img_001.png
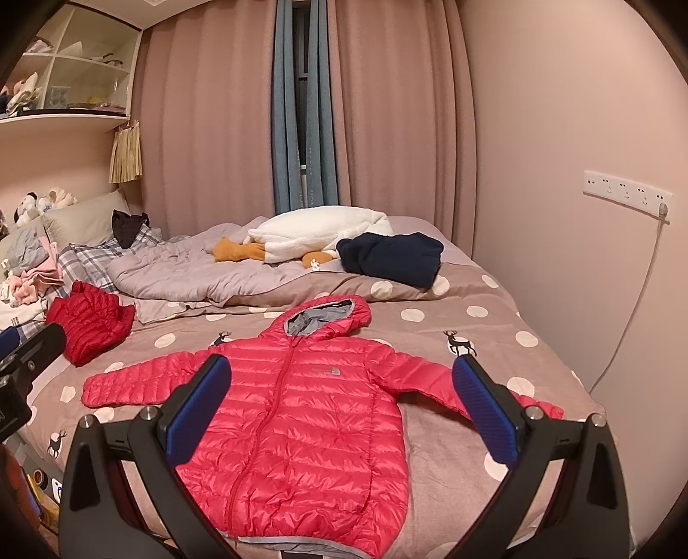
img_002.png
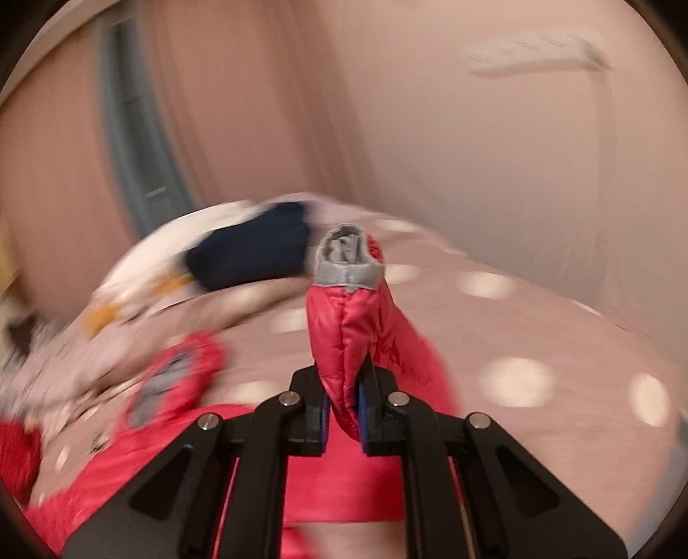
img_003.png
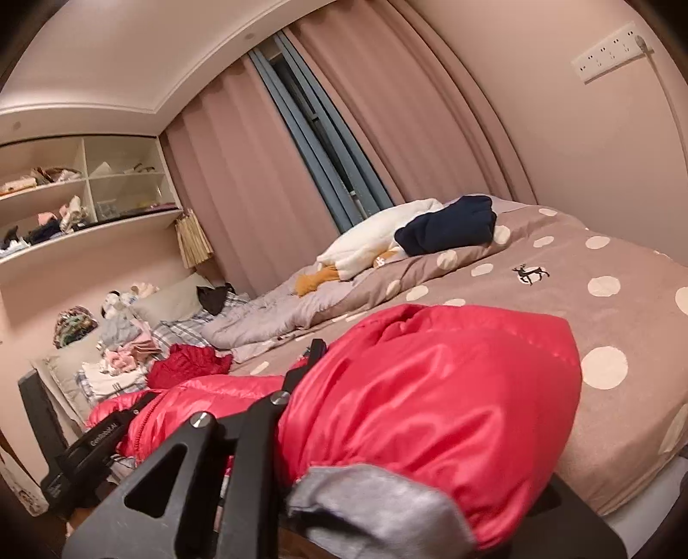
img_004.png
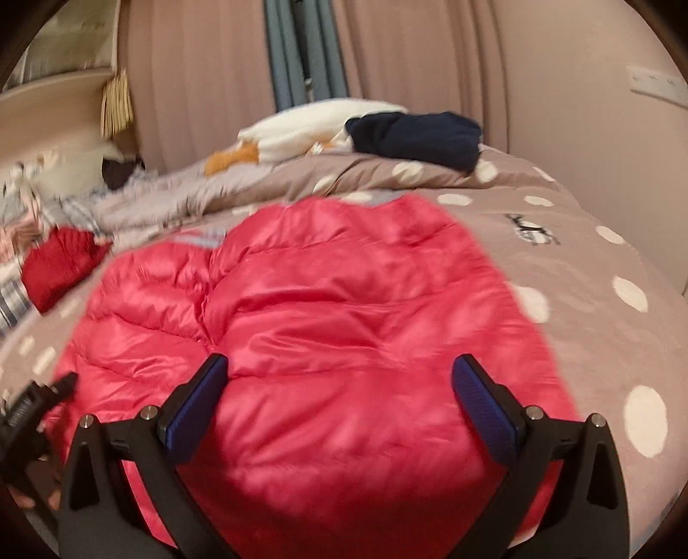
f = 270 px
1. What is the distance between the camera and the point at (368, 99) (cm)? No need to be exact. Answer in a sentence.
It's 112 cm away.
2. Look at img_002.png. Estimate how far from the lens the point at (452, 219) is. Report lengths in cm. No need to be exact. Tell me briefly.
103 cm, roughly.
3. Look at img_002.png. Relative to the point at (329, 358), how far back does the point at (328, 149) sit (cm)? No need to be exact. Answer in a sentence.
That's about 121 cm.
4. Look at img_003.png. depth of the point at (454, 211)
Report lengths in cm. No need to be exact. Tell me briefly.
Close to 79 cm.
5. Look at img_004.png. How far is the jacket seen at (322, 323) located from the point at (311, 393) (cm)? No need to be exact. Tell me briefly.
About 4 cm apart.
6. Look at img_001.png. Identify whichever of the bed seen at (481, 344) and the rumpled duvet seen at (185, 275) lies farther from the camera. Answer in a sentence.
The rumpled duvet is farther.
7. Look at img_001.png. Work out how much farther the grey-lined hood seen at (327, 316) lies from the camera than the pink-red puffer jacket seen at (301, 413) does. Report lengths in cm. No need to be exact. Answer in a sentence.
It's 29 cm deeper.
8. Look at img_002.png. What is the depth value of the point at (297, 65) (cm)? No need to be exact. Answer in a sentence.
The camera is 104 cm from the point at (297, 65).
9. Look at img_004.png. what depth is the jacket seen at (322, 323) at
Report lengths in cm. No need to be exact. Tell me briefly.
About 12 cm.
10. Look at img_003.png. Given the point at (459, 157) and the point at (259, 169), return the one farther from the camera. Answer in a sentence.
I'd go with the point at (259, 169).
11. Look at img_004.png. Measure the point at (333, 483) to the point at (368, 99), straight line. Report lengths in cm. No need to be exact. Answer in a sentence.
It comes to 146 cm.
